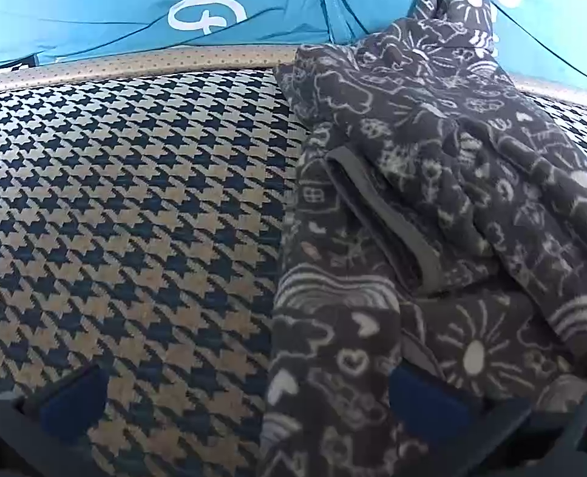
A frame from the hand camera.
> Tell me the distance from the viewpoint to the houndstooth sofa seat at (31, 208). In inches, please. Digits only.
10.2
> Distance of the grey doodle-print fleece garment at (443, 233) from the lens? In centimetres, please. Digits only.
21.1
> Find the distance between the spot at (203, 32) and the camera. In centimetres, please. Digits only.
40.0
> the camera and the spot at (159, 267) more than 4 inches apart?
yes
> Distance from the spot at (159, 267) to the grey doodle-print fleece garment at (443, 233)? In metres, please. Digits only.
0.146
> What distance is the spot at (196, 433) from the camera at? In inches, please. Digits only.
6.7
